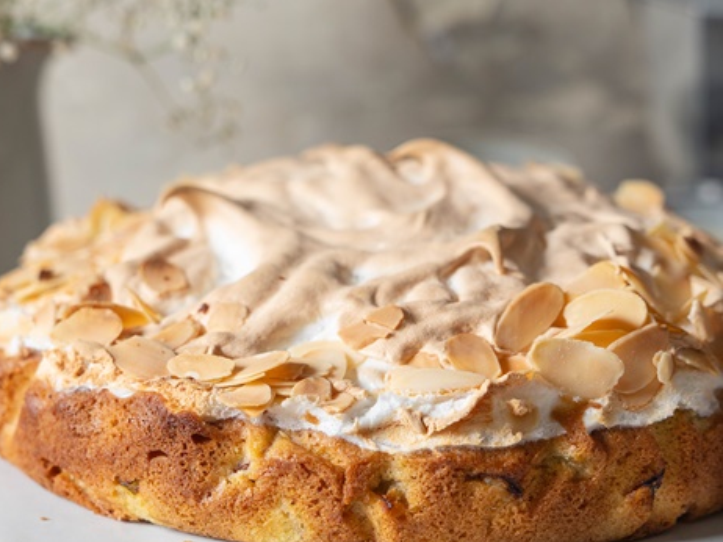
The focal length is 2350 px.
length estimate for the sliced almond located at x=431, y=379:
2.3 cm
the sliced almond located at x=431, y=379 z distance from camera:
55.6 cm
